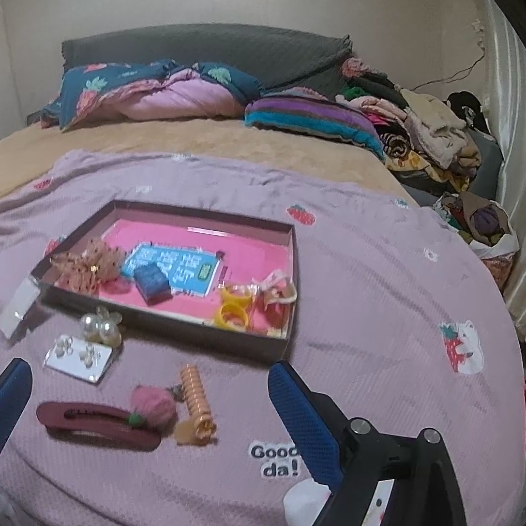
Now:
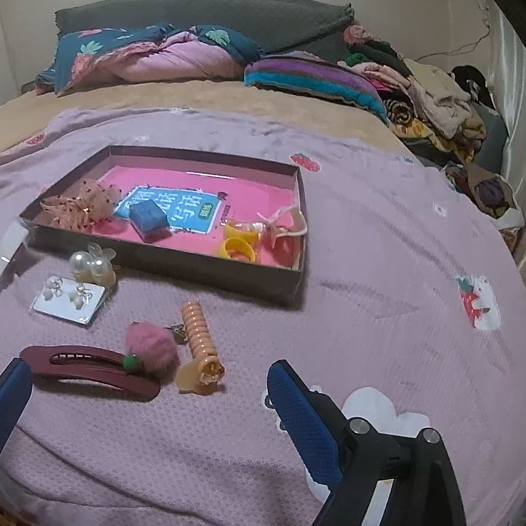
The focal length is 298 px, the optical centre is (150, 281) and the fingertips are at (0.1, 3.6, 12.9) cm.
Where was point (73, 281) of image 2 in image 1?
[83, 341]
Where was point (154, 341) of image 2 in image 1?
[156, 403]
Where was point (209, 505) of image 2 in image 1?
out of view
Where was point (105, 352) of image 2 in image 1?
[112, 409]
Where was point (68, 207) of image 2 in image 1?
[77, 266]
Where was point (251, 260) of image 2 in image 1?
[244, 323]
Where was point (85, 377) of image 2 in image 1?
[95, 431]
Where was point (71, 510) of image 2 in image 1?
out of view
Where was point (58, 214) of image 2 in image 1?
[67, 273]
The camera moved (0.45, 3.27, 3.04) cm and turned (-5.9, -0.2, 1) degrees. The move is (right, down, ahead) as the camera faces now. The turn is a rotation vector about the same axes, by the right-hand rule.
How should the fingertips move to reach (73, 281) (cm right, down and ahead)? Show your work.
In image 1: (83, 341)
Lens distortion: too large to triangulate
Depth by eye: about 28.0 cm
Right of the camera: about -7.4 cm
Down from the camera: about 0.0 cm
From the fingertips = (right, down, depth) - fingertips = (-7.4, 0.0, 28.0) - (0.1, 3.6, 12.9) = (-7.5, -3.6, 15.1) cm
Between the fingers? no
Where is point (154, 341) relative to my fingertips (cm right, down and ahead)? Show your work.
In image 1: (156, 403)
Lens distortion: too large to triangulate
Depth by eye: about 20.8 cm
Right of the camera = (x - centre x) * depth / focal length = (154 - 150) * 20.8 / 298 = 0.3 cm
Down from the camera = (y - centre y) * depth / focal length = (341 - 281) * 20.8 / 298 = 4.2 cm
From the fingertips = (right, down, depth) - fingertips = (0.3, 4.2, 20.8) - (0.1, 3.6, 12.9) = (0.2, 0.6, 7.9) cm
Between the fingers? no
